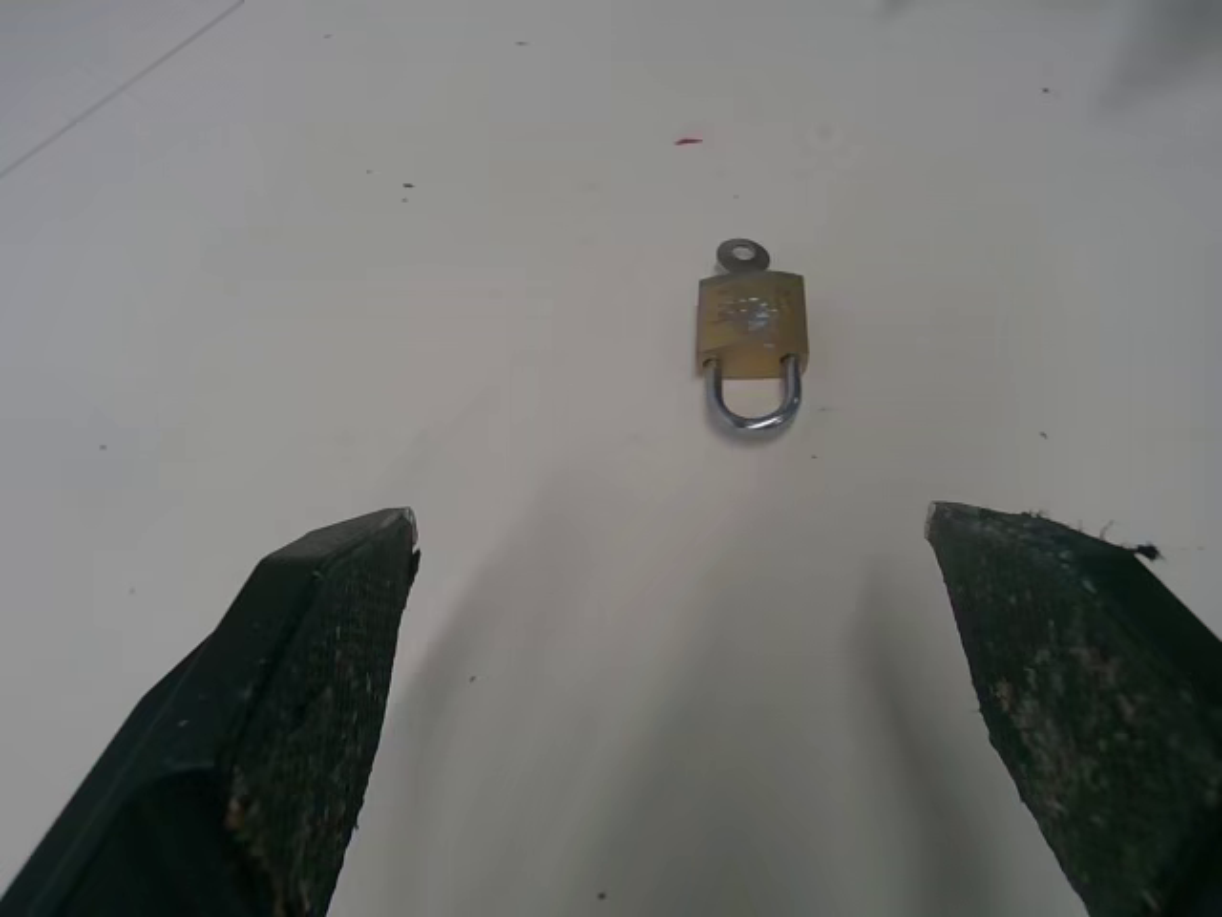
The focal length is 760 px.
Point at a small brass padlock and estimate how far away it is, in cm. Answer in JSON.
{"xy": [753, 306], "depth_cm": 16.0}
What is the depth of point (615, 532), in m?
0.145
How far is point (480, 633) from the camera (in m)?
0.137
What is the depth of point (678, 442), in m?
0.154
